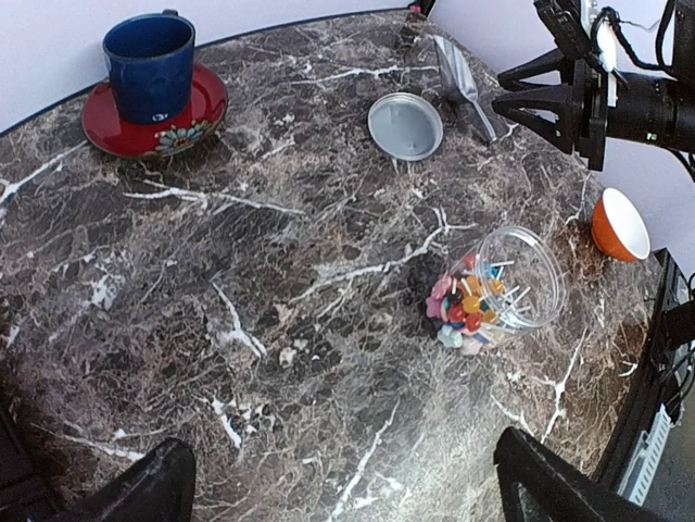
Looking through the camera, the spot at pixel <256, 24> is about 46.6cm away.
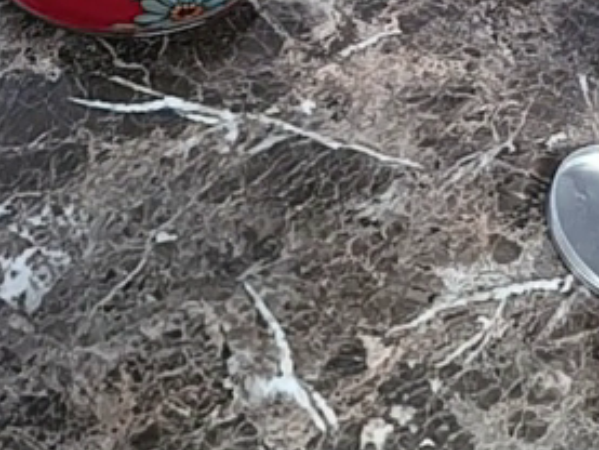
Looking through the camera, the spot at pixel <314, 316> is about 31.2cm away.
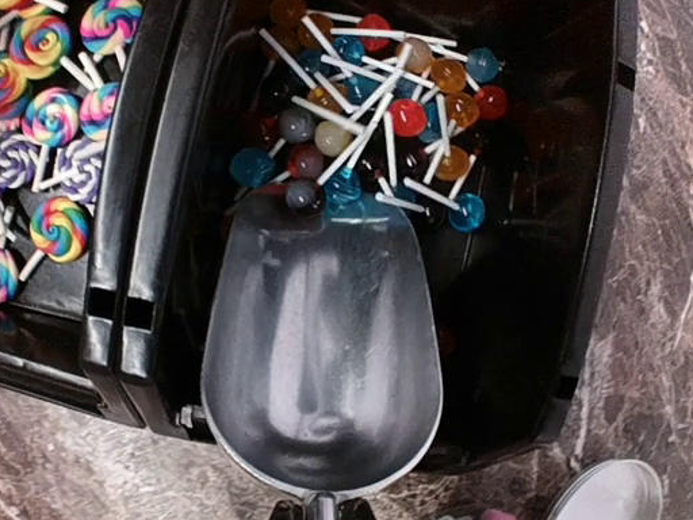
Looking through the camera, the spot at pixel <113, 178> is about 9.5cm away.
